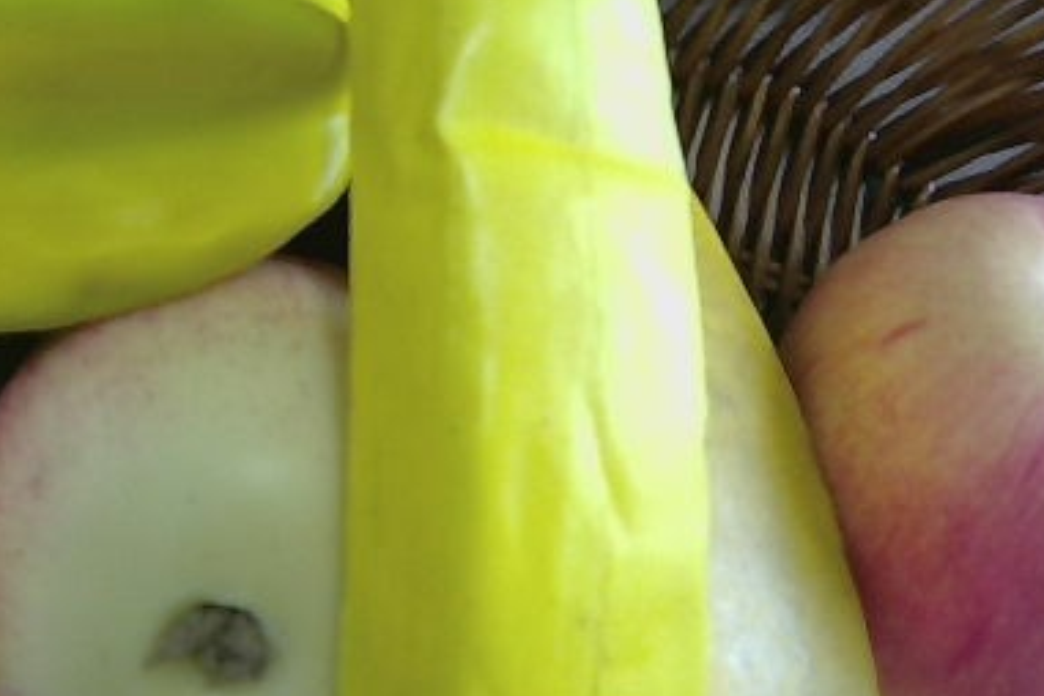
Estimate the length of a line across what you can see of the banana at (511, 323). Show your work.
True size ~ 3.5 cm
Edges: (353, 318), (698, 331)
Size in the image = sqrt((698 - 353)**2 + (331 - 318)**2) = 345 px
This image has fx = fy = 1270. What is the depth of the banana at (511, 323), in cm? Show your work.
Distance = focal length * true size / size in the image = 1270 * 3.5 / 345 = 12.9 cm
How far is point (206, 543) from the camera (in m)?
0.152
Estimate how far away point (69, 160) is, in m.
0.158
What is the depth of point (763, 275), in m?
0.229
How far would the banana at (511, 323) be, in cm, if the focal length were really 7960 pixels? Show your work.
Distance = focal length * true size / size in the image = 7960 * 3.5 / 345 = 80.8 cm
